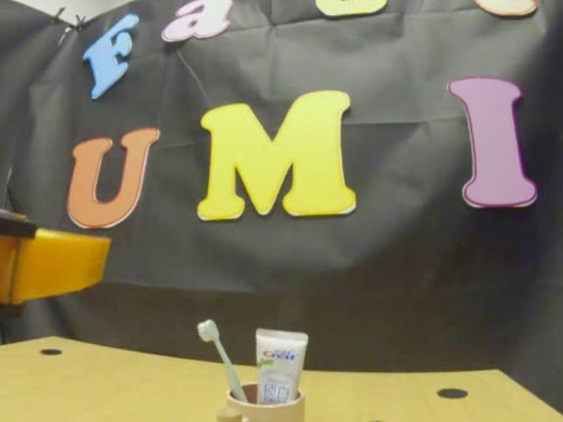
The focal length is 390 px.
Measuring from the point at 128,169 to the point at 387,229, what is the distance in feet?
2.241

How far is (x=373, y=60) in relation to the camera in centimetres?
79.7

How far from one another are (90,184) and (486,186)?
991mm

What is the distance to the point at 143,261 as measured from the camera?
0.875m

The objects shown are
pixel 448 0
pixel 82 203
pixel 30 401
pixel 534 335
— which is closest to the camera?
pixel 30 401

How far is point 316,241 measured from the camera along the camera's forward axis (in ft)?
2.459

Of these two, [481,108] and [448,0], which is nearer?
[481,108]

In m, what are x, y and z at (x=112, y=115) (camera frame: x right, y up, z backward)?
(-0.500, 0.342, -1.034)

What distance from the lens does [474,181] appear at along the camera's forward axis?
644 millimetres

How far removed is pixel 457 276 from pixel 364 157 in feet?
1.037

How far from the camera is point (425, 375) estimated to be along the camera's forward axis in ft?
2.143

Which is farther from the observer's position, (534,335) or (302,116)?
(302,116)

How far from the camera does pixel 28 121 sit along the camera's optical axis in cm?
109.4

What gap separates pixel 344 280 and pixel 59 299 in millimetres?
819

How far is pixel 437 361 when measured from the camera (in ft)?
2.162

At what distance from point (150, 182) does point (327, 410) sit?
72.5 cm

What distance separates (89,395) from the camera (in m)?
0.509

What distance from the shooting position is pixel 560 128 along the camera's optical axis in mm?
616

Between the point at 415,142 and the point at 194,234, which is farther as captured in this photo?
the point at 194,234

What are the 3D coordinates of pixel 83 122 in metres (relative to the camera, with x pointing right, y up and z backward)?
(-0.628, 0.345, -1.076)

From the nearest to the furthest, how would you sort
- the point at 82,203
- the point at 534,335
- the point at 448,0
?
the point at 534,335 < the point at 448,0 < the point at 82,203

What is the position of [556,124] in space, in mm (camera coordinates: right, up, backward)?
(567, 229, -619)

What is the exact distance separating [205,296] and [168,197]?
28.5cm
